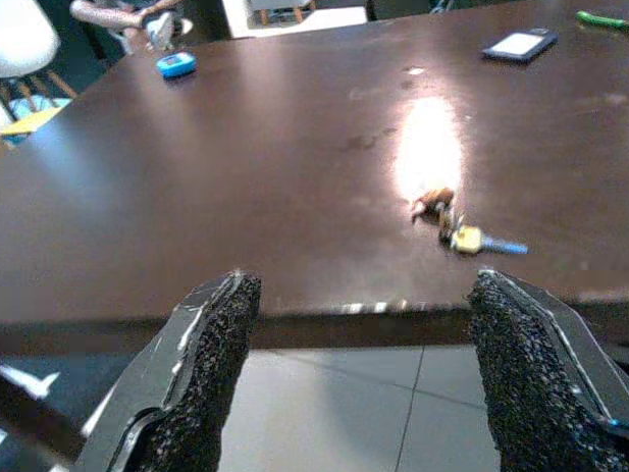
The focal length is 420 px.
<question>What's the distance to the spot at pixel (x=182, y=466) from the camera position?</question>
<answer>about 0.066 m</answer>
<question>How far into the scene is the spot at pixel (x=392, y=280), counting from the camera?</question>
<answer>about 0.259 m</answer>
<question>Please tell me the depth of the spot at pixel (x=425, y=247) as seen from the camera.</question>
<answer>about 0.277 m</answer>
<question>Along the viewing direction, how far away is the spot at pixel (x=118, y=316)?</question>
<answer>about 0.281 m</answer>
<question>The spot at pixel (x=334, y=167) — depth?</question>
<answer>about 0.386 m</answer>
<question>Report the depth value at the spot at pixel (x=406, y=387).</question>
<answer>about 0.899 m</answer>
